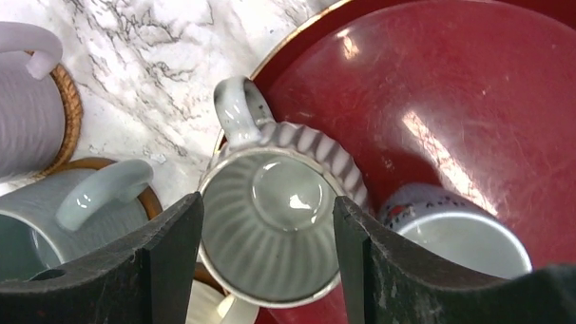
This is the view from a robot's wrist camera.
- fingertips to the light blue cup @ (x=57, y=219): 13.3 centimetres
